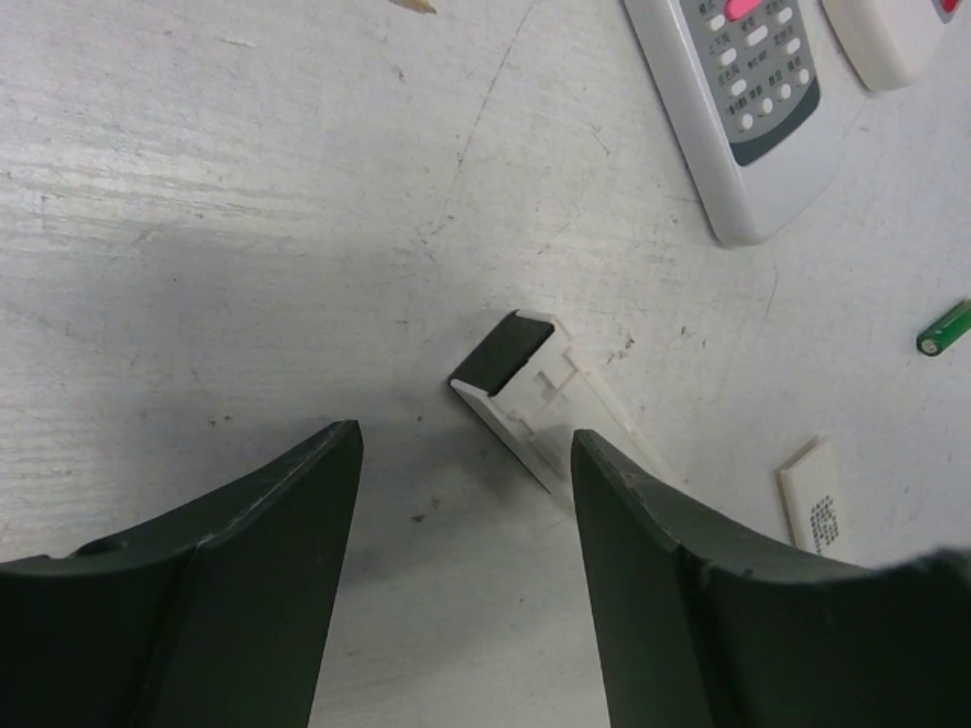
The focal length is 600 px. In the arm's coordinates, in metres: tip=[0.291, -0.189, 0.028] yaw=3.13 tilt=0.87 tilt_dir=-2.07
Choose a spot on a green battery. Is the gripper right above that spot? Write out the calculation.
Green battery: pixel (952, 325)
Going straight down, the gripper lands at: (437, 426)
Offset right in the picture ≈ 0.249 m
Offset up in the picture ≈ 0.022 m
Picture right, in the arm's axes = (cos(yaw), sin(yaw)) = (cos(3.13), sin(3.13)) = (-1.000, 0.012)
Picture up, in the arm's axes = (-sin(yaw), cos(yaw)) = (-0.012, -1.000)
Move = offset right × picture right + offset up × picture up = 0.249 × (-1.000, 0.012) + 0.022 × (-0.012, -1.000) = (-0.249, -0.019) m
Goal = tip + move = (0.291, -0.189) + (-0.249, -0.019) = (0.042, -0.208) m
Length of the move = √((-0.249)² + (-0.019)²) = 0.250 m
Lined up (within 0.02 m)? 0.250 ≥ 0.02, so no
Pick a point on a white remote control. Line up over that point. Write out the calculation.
White remote control: pixel (733, 69)
Going straight down, the gripper lands at: (437, 426)
Offset right in the picture ≈ 0.085 m
Offset up in the picture ≈ 0.100 m
Picture right, in the arm's axes = (cos(yaw), sin(yaw)) = (cos(3.13), sin(3.13)) = (-1.000, 0.012)
Picture up, in the arm's axes = (-sin(yaw), cos(yaw)) = (-0.012, -1.000)
Move = offset right × picture right + offset up × picture up = 0.085 × (-1.000, 0.012) + 0.100 × (-0.012, -1.000) = (-0.086, -0.099) m
Goal = tip + move = (0.291, -0.189) + (-0.086, -0.099) = (0.205, -0.288) m
Length of the move = √((-0.086)² + (-0.099)²) = 0.131 m
Lined up to begin with (within 0.02 m)? 0.131 ≥ 0.02, so no
